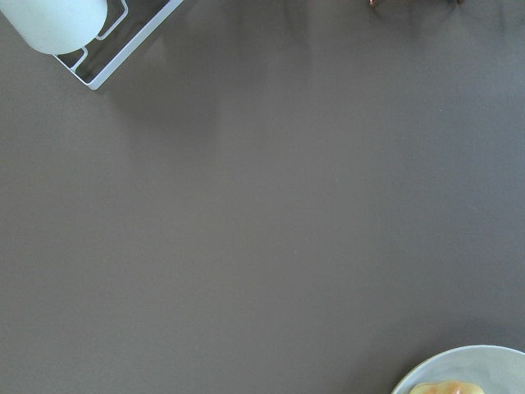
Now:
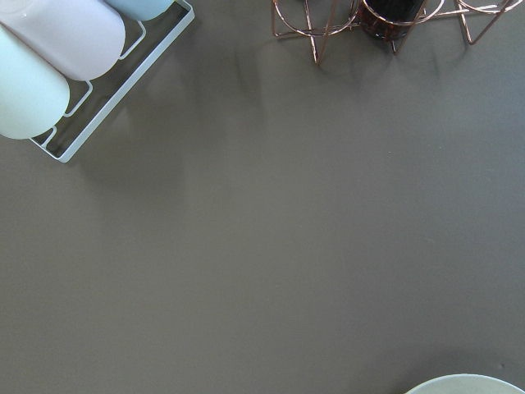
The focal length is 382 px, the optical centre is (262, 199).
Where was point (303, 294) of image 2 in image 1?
[333, 250]
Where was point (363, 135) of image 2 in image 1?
[414, 90]
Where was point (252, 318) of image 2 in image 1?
[277, 268]
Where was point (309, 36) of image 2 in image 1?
out of view
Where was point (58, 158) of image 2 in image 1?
[88, 83]
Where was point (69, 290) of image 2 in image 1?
[92, 223]
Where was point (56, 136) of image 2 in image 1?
[86, 60]
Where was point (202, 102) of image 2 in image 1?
[243, 37]
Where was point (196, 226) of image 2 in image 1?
[227, 170]
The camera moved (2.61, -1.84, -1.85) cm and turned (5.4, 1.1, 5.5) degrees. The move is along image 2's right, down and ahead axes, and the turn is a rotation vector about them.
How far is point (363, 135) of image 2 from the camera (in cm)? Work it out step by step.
In image 1: (414, 90)
Lens distortion: small
Without the rotation = (414, 90) rotated by (-5.4, -1.1, -5.5) degrees = (393, 115)
Shift in x = 393 - 363 = 30 px
Pixels from centre = 393 - 262 = 131 px
Depth = (focal length * move right - pixels from centre * move ahead) / shift = (382 * 2.61 - 131 * (-1.85)) / 30 = (997.02 - (-242.35)) / 30 = 1239.37 / 30 = 41.3 cm
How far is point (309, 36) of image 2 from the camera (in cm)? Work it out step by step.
In image 1: out of view, so can't triangulate
Estimated depth ≈ 44.0 cm
